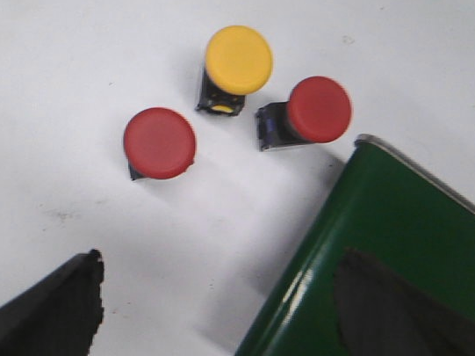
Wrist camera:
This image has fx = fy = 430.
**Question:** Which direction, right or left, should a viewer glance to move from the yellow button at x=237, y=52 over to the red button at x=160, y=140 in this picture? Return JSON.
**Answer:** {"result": "left"}

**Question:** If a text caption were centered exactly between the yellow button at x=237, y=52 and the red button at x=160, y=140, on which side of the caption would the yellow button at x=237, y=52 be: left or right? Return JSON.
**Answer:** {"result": "right"}

